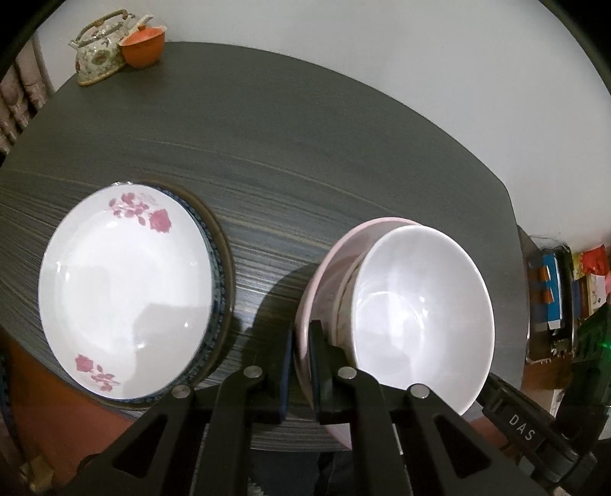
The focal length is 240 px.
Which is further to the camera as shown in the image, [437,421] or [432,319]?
[432,319]

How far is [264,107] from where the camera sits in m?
0.259

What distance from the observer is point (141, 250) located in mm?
157

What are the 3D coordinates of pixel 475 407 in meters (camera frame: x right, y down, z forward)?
(0.269, 0.227, 0.237)

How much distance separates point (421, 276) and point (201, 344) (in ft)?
0.517

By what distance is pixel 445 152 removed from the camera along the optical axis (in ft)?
1.206

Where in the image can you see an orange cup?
(141, 46)

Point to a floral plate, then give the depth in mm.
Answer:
(126, 290), 149 mm

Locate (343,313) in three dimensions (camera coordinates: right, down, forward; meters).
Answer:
(0.018, 0.023, 0.103)

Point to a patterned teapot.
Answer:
(99,50)

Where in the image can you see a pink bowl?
(325, 267)

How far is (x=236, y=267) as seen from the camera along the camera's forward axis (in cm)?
19.7

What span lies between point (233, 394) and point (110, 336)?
15.1 cm

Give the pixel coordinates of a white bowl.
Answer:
[416,317]

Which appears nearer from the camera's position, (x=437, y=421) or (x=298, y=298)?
(x=437, y=421)

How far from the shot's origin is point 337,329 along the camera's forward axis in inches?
4.04

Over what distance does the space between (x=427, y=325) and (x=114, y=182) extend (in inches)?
12.57

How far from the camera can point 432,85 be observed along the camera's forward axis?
312mm

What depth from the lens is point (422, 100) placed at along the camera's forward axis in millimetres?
353

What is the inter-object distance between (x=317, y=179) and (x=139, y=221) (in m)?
0.183

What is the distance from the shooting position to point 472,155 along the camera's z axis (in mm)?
424

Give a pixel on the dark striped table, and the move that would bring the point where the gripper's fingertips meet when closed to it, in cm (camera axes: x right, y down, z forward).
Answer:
(306, 153), offset (0.4, -16.1, 12.3)

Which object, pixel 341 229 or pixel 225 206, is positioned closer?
pixel 225 206
